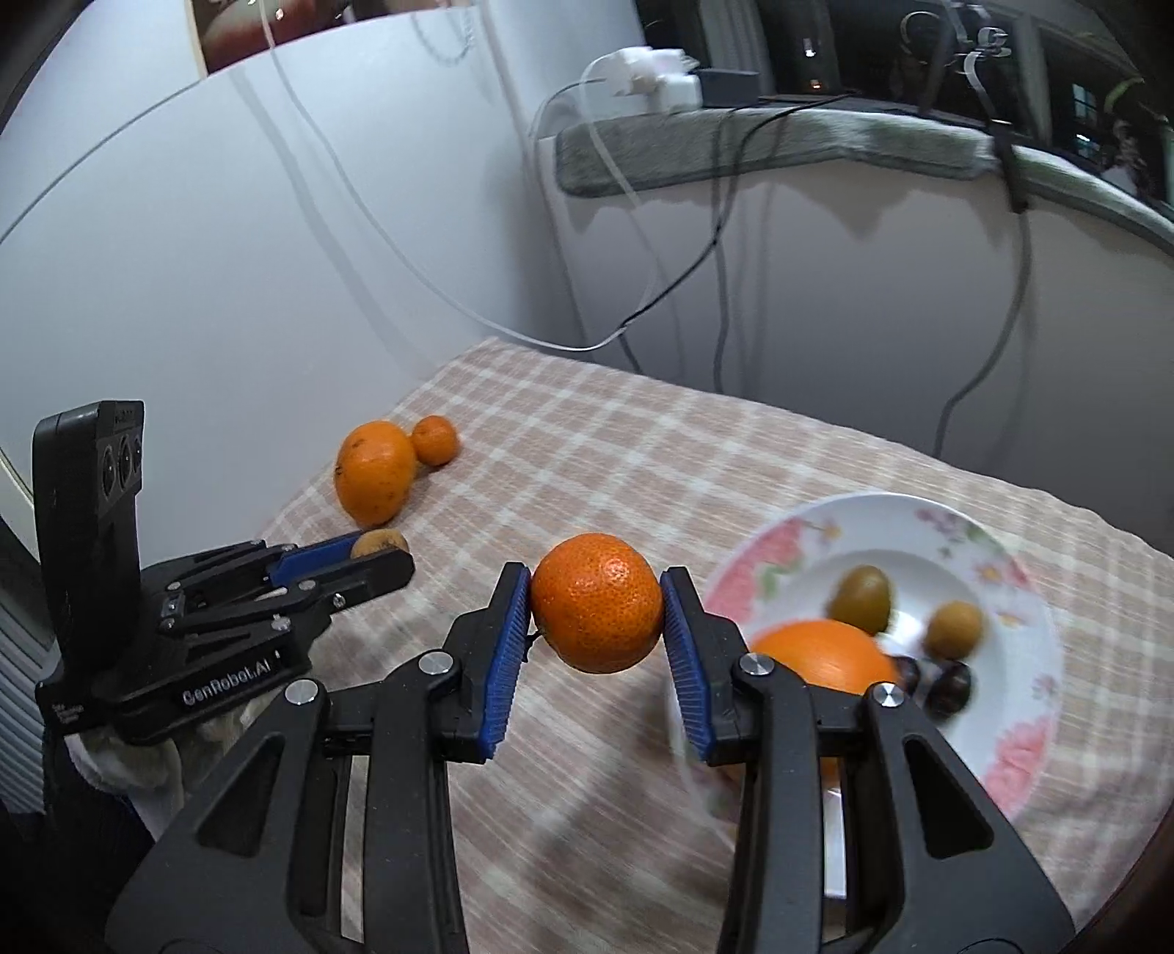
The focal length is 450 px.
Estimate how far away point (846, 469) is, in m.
0.25
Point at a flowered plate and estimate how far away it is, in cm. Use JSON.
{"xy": [935, 555], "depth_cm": 16.7}
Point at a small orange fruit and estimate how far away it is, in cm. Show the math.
Location: (596, 601)
Edges: (544, 634), (652, 572)
Span in pixels = √((652 − 544)² + (634 − 572)²) = 125 px
Real span ≈ 3.1 cm
Depth = focal length × real span / span in pixels = 450 × 3.1 / 125 = 11.2 cm
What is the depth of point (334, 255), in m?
0.33
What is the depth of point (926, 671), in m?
0.14
